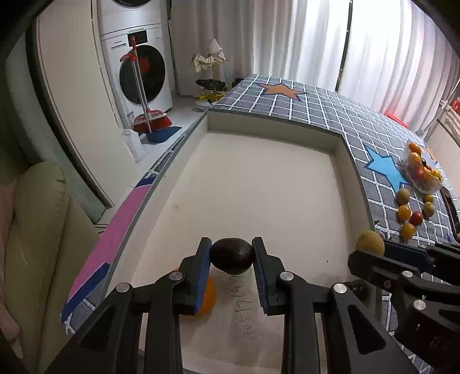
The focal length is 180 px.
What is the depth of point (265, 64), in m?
1.20
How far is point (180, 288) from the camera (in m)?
0.07
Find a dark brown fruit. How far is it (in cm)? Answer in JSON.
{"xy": [231, 255], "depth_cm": 10.2}
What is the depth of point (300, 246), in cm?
14.9
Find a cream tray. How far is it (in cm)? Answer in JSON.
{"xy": [259, 184], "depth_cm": 19.4}
